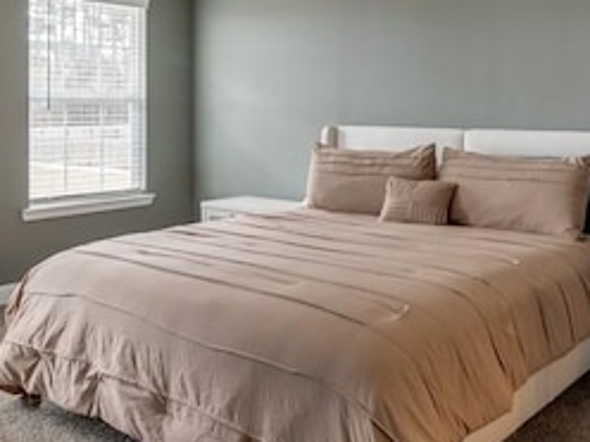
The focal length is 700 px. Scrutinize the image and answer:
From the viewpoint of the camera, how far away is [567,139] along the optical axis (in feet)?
11.6

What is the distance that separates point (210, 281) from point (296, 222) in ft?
3.96

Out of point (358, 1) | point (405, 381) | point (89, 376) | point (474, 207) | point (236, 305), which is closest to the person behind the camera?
point (405, 381)

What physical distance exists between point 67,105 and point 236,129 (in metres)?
1.20

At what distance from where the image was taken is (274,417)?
2129 mm

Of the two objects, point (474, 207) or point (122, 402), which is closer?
point (122, 402)

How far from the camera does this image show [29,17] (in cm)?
478

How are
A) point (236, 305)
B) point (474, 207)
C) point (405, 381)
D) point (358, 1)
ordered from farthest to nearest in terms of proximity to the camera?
point (358, 1)
point (474, 207)
point (236, 305)
point (405, 381)

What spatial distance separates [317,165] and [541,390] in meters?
2.04

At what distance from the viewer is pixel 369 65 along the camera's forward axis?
4.59 metres

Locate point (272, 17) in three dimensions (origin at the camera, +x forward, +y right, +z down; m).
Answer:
(5.11, -0.15, -1.51)

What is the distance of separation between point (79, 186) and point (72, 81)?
0.74 metres

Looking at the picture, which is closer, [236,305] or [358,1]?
[236,305]

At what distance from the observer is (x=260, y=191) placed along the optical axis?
5.40m

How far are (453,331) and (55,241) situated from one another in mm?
3637

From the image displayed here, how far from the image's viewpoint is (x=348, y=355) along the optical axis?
2.00 m

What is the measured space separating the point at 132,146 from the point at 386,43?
2.19m

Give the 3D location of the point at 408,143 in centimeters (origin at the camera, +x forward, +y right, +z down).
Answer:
(426, 71, -48)

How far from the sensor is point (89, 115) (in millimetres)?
5221

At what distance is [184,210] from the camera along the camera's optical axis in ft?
19.4

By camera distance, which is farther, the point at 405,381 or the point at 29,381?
the point at 29,381

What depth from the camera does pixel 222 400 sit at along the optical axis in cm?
227

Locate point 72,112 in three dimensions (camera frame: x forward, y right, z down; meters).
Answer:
(5.13, -1.53, -0.78)
